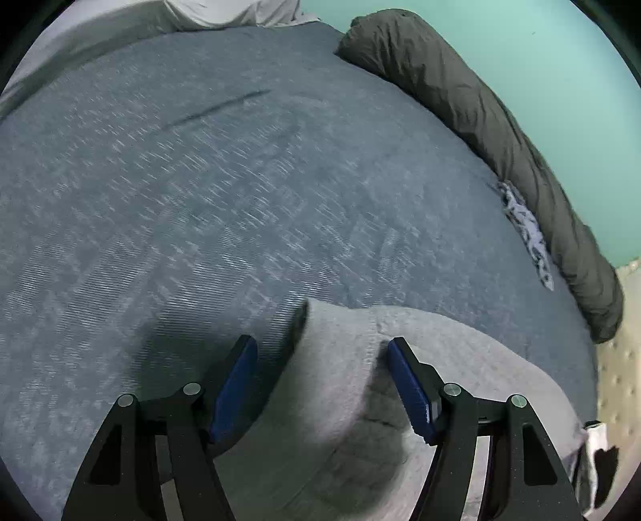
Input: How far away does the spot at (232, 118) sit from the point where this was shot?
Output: 204 millimetres
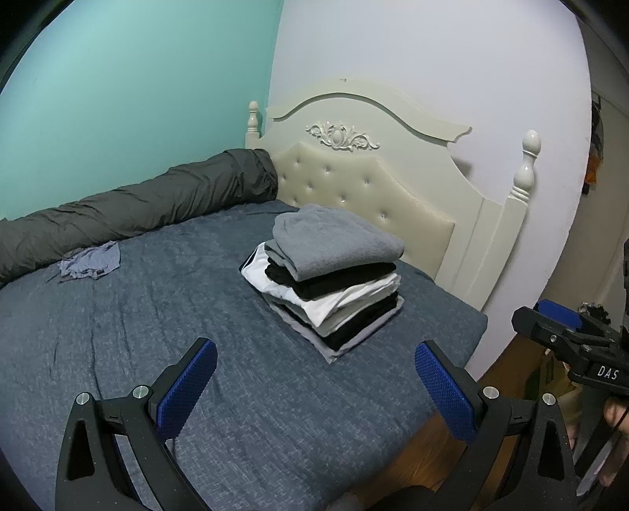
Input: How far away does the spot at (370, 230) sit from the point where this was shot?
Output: 491 millimetres
